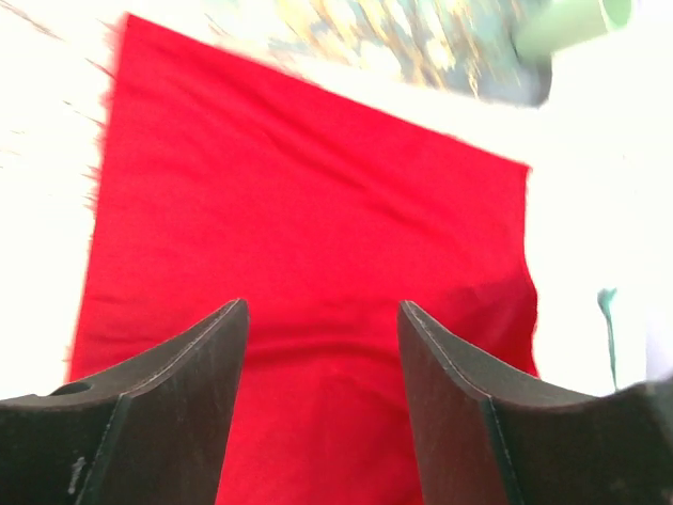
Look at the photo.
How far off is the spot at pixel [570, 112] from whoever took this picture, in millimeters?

579

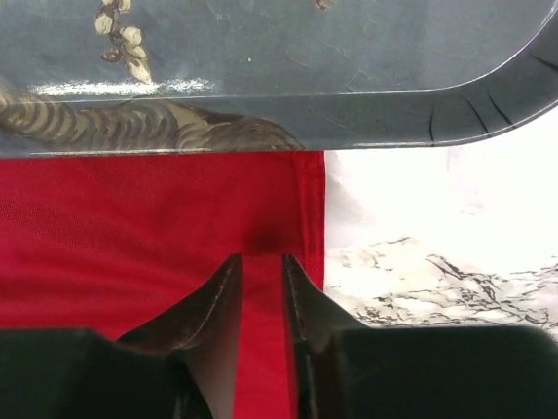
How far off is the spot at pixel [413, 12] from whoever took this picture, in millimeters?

103

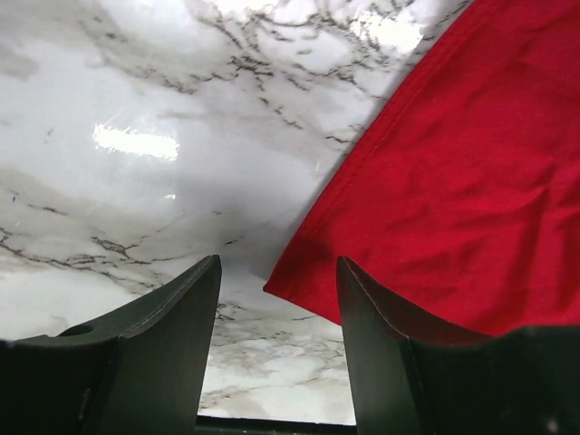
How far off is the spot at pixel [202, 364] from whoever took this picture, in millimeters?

123

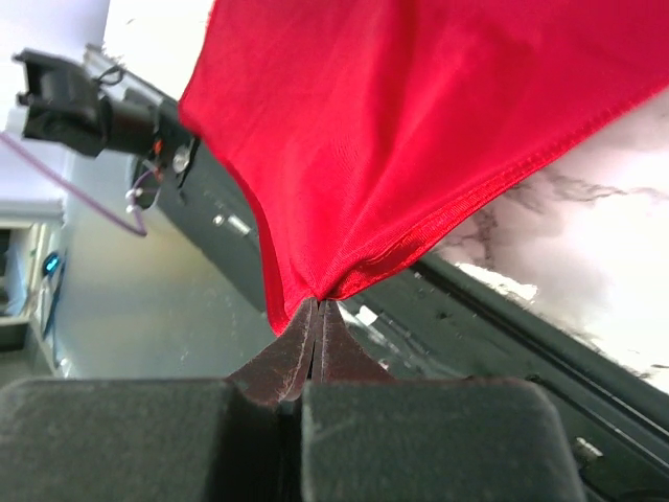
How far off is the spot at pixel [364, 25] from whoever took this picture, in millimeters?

306

